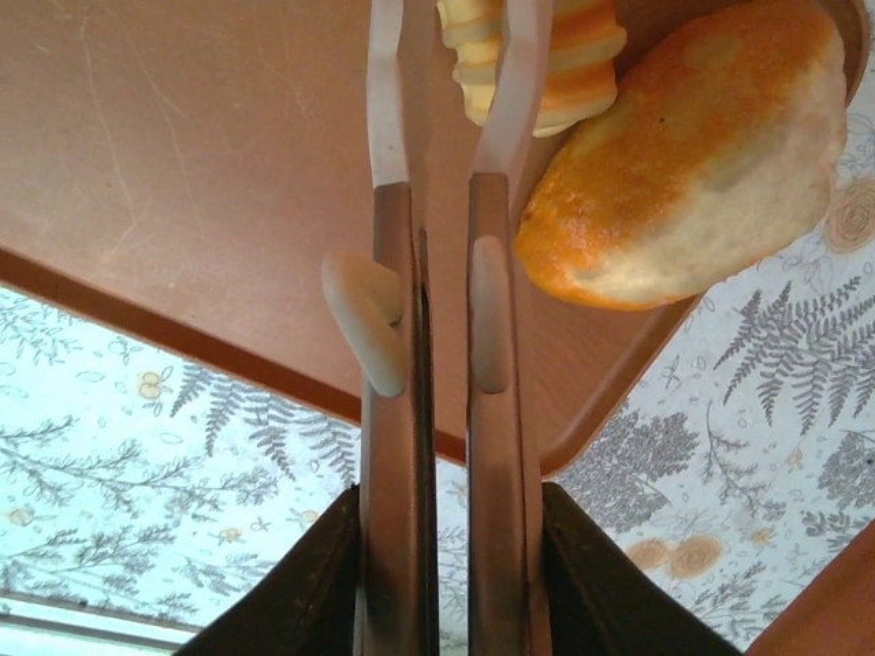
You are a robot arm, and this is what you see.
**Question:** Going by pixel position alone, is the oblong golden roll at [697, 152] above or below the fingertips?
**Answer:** Above

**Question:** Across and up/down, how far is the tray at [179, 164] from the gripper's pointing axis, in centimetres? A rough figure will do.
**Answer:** left by 10, up by 4

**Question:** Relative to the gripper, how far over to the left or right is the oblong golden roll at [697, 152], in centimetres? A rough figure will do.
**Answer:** right by 8

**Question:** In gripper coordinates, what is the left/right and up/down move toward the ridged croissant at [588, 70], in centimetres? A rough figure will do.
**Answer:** right by 5, up by 7

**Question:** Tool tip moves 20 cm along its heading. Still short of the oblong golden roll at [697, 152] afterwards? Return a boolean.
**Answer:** False

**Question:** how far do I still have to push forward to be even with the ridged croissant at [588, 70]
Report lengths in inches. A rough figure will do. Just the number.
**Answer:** 5

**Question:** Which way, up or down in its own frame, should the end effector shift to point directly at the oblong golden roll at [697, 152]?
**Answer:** up

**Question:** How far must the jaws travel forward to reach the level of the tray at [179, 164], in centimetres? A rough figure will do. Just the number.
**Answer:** 14

